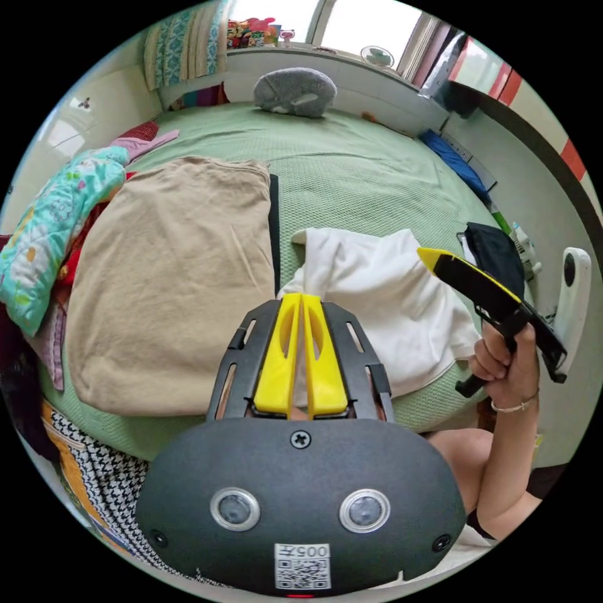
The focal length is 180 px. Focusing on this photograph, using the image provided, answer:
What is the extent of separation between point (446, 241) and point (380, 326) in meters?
0.42

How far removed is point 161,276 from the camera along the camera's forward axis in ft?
0.59

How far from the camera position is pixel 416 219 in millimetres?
445

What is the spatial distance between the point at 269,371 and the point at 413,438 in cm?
6.4

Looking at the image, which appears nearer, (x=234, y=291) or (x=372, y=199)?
(x=234, y=291)

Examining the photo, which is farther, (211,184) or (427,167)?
(427,167)

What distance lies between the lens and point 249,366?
2.93 inches

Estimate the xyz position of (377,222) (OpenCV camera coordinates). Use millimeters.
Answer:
(190, -216, 404)

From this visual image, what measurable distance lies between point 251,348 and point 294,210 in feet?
1.21

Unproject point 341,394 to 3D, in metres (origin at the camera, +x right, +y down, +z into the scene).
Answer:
(0.016, 0.037, 0.066)

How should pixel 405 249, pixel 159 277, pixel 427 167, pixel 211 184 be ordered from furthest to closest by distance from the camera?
pixel 427 167 > pixel 405 249 > pixel 211 184 > pixel 159 277

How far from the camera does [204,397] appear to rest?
0.541 feet

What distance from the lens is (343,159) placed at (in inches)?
20.17

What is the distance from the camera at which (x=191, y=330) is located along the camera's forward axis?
18.3 centimetres

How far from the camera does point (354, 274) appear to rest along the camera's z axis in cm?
33.4

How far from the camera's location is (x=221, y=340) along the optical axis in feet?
0.61

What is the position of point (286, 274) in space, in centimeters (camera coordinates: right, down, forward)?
(-3.1, -5.7, 32.0)

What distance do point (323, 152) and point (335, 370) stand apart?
2.417ft

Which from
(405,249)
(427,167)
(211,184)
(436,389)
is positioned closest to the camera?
(211,184)

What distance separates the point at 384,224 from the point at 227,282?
40.4 centimetres

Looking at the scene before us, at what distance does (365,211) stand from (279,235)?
9.53 inches

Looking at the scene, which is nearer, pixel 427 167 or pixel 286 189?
pixel 286 189

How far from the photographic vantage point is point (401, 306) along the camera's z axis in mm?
332
